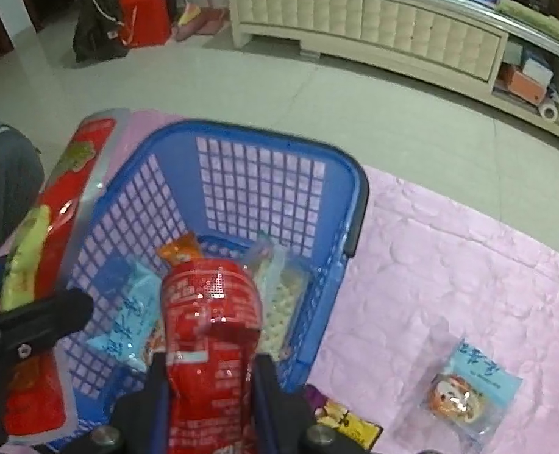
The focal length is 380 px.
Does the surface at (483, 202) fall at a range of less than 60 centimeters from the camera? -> no
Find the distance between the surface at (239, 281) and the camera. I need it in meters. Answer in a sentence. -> The camera is separated from the surface at (239, 281) by 0.124 meters.
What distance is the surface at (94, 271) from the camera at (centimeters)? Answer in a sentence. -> In camera coordinates, the surface at (94, 271) has a depth of 24.7 centimeters.
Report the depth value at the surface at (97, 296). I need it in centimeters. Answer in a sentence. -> The distance from the camera to the surface at (97, 296) is 25.5 centimeters.
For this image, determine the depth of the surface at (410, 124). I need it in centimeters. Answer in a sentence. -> The surface at (410, 124) appears at a camera distance of 122.3 centimeters.
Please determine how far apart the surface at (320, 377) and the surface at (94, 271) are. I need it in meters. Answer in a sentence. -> The vector from the surface at (320, 377) to the surface at (94, 271) has a length of 0.199 meters.
